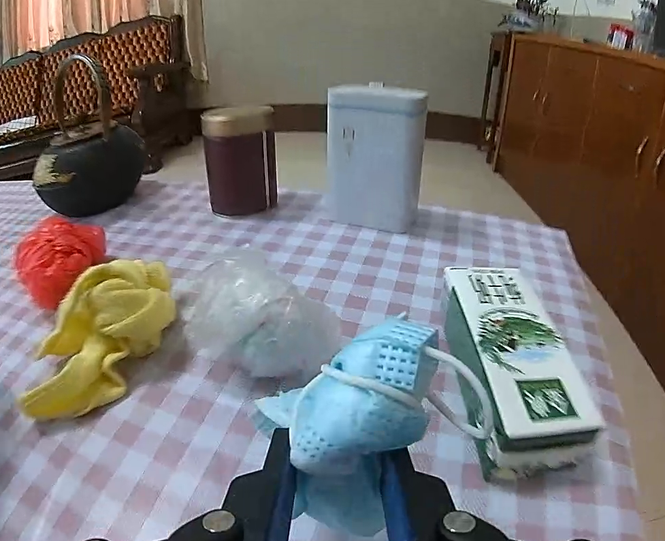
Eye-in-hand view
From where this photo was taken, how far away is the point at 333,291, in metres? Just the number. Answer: 0.297
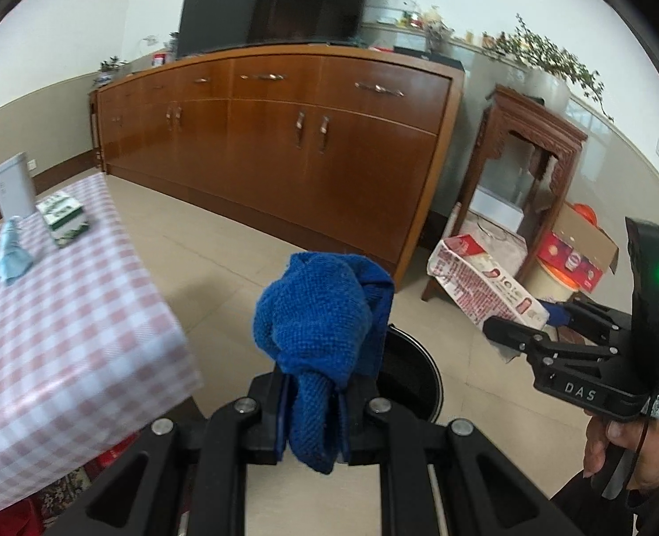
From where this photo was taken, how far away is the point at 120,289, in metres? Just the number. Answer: 0.185
